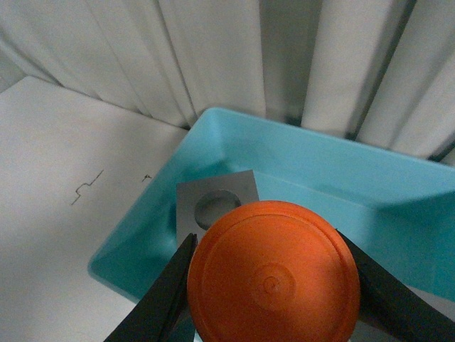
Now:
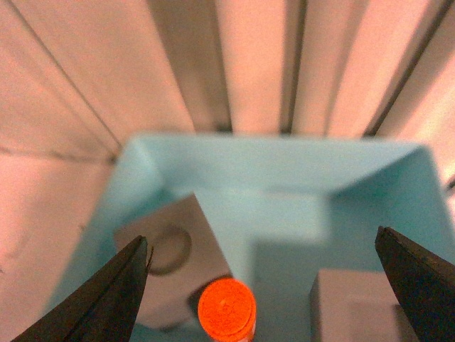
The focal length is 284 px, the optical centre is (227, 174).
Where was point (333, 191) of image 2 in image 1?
[381, 205]
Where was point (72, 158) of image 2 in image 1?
[150, 116]
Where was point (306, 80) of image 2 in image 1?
[385, 93]
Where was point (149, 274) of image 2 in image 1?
[200, 227]
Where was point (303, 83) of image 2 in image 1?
[381, 95]
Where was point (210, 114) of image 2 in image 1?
[283, 105]
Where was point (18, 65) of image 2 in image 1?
[135, 29]
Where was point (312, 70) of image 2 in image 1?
[393, 85]
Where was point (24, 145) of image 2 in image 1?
[115, 96]
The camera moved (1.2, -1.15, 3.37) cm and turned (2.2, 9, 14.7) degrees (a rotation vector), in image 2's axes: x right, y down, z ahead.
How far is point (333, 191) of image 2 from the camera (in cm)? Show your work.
Match in image 1: (381, 205)
Lens distortion: small
With the camera's turn undone = (381, 205) rotated by (-2.2, -9, -14.7) degrees = (332, 181)
Parallax in y = 181 - 191 = -10 px
Pixels from centre = 181 - 174 = 7 px
Depth = (focal length · move down - pixels from centre · move ahead) / parallax = (284 · (-1.15) - 7 · 3.37) / (-10) = (-326.6 - 23.59) / (-10) = -350.19 / (-10) = 35.0 cm
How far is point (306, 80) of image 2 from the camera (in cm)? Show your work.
Match in image 1: (385, 93)
Lens distortion: small
With the camera's turn undone = (385, 93) rotated by (-2.2, -9, -14.7) degrees = (308, 80)
Parallax in x = 308 - 306 = 2 px, too small to triangulate
Depth by eye ≈ 24.5 cm
